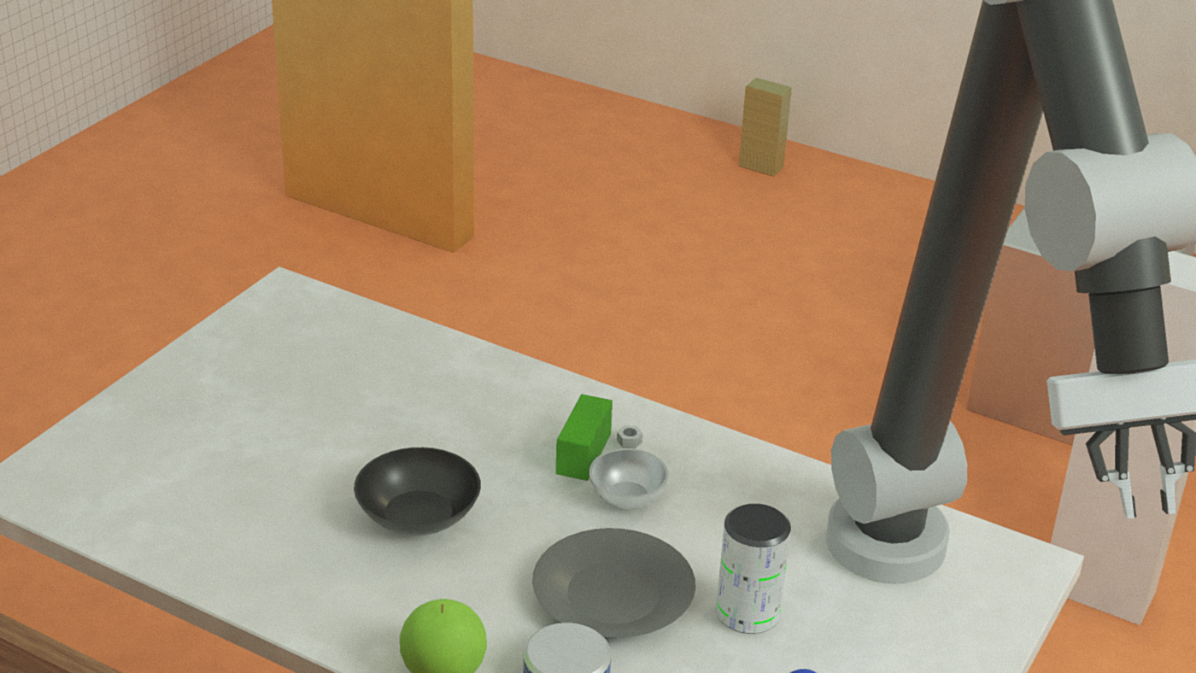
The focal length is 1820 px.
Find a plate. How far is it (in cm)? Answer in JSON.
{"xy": [614, 582], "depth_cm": 188.3}
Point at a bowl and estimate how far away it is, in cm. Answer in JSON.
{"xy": [628, 477], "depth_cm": 202.4}
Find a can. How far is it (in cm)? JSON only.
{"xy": [753, 568], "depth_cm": 177.8}
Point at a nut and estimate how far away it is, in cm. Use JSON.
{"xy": [630, 436], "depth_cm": 207.6}
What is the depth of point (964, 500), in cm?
338.3
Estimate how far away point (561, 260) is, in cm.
404.3
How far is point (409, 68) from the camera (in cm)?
385.7
